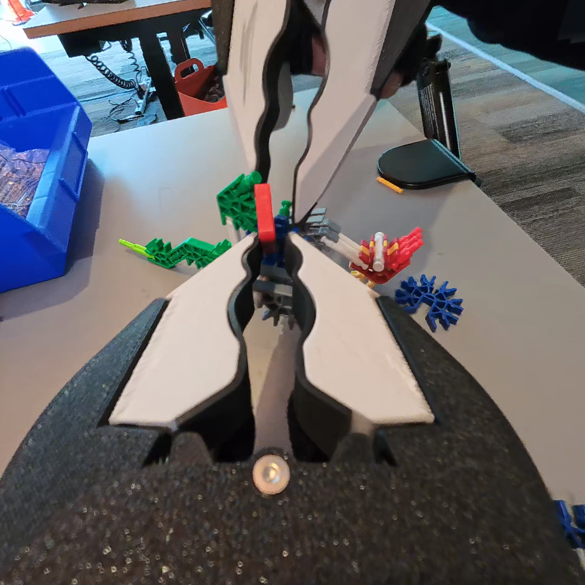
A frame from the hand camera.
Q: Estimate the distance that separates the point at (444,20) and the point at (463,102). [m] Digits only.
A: 1.46
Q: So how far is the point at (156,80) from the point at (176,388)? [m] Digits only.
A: 1.53
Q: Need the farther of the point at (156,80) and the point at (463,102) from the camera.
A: point at (463,102)
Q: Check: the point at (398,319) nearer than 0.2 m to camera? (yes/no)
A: Yes
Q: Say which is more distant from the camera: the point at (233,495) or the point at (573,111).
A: point at (573,111)
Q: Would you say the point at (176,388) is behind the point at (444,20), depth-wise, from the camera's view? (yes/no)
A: No
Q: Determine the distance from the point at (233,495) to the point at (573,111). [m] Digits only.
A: 2.27
